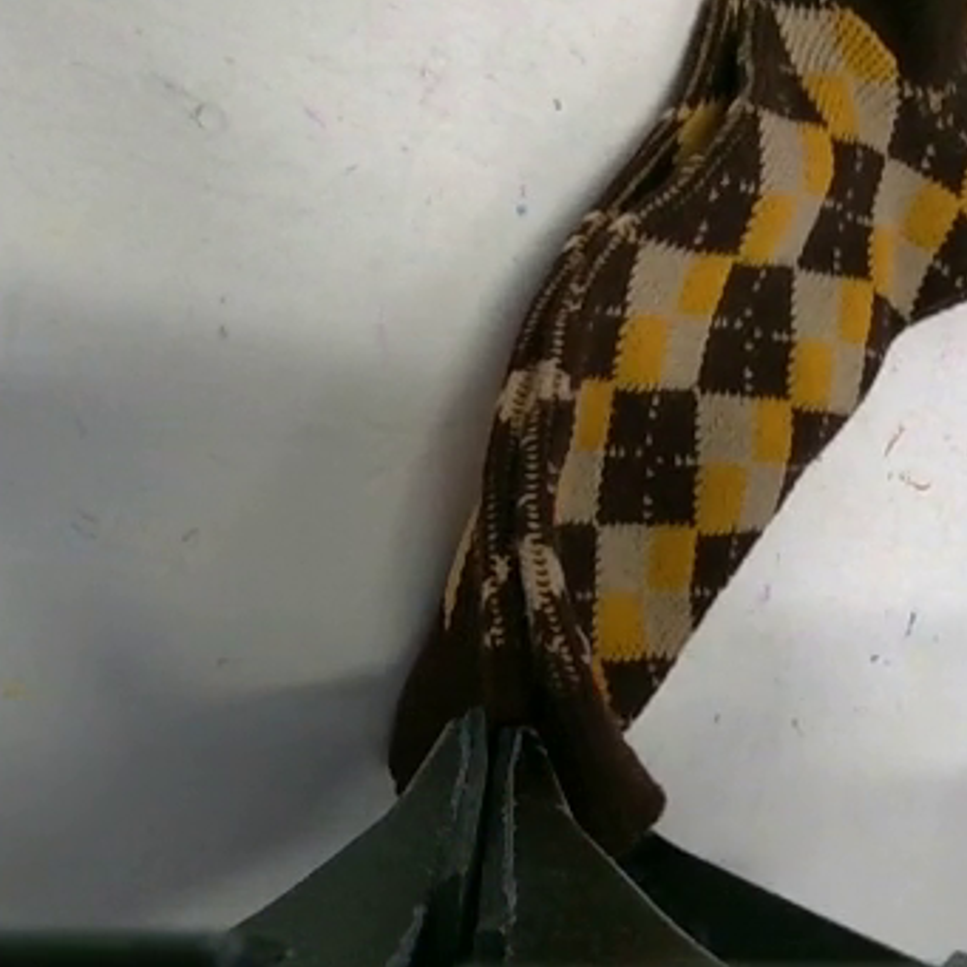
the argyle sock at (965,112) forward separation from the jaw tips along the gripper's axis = 14 cm
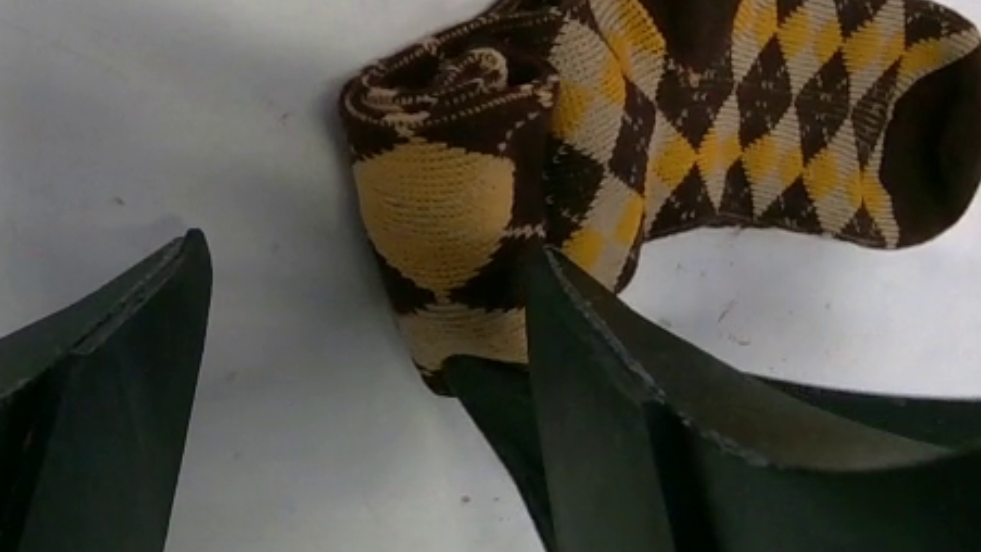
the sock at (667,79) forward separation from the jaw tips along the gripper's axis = 7 cm
